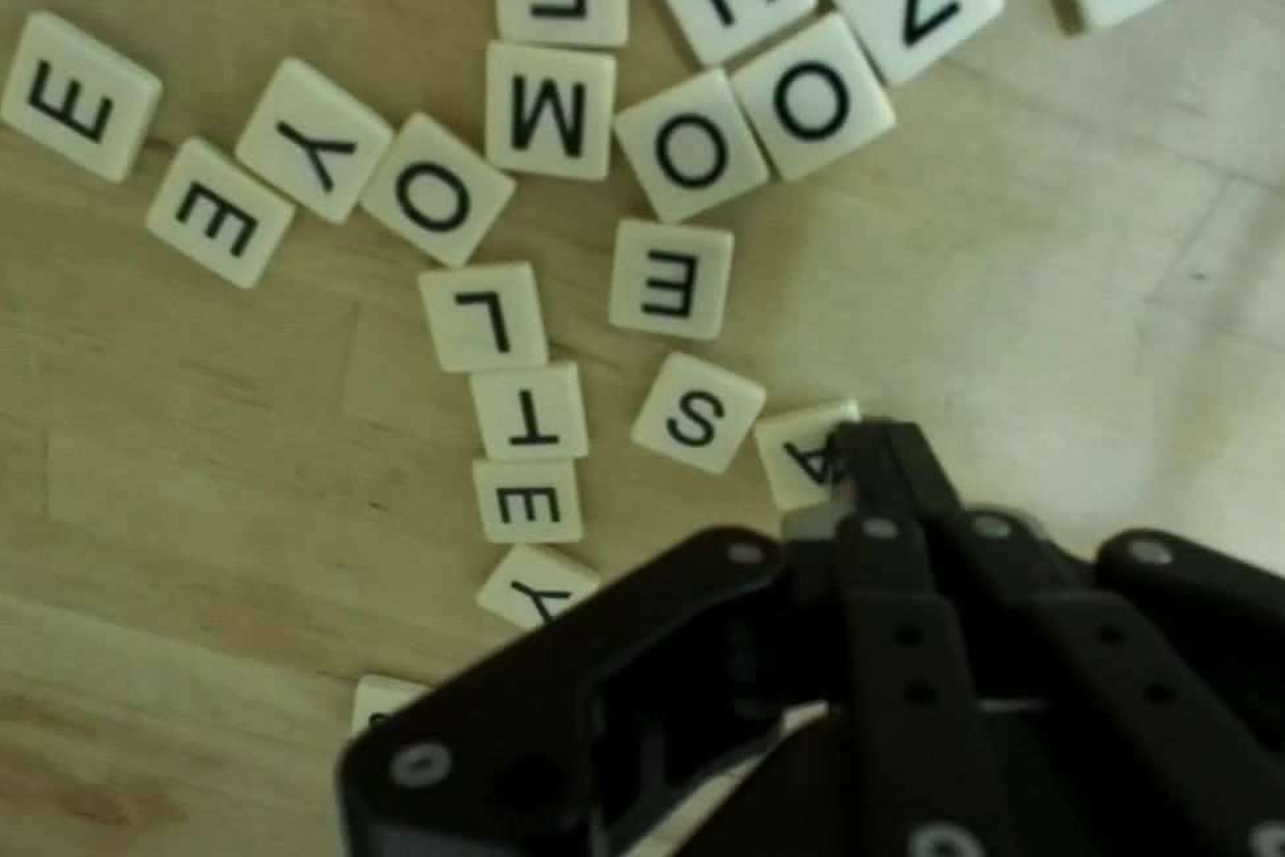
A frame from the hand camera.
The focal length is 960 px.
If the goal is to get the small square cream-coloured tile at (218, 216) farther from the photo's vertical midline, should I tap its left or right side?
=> right
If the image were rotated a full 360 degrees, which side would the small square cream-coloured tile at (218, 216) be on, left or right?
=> left
